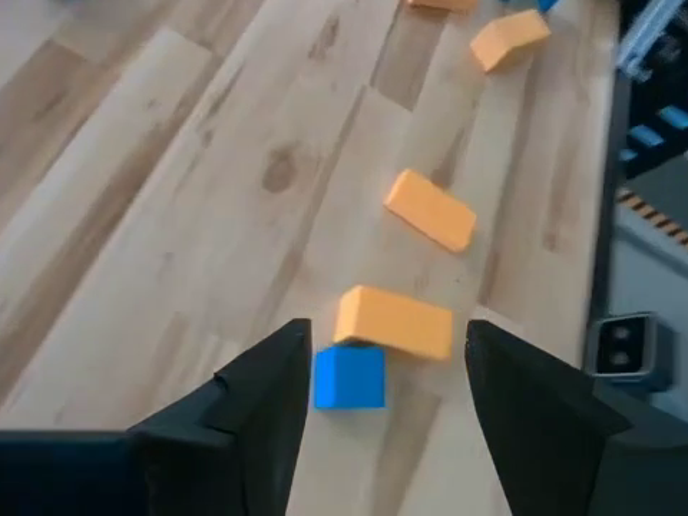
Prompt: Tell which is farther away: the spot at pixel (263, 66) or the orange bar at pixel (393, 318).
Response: The spot at pixel (263, 66).

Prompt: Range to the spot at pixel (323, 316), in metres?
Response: 0.273 metres.

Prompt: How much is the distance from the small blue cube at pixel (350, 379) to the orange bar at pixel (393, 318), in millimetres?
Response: 41 millimetres.

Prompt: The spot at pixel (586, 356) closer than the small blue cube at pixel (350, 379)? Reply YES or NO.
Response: NO.

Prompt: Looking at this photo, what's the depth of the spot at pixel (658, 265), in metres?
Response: 1.673 metres.

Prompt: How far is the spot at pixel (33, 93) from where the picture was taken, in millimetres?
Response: 256 millimetres.

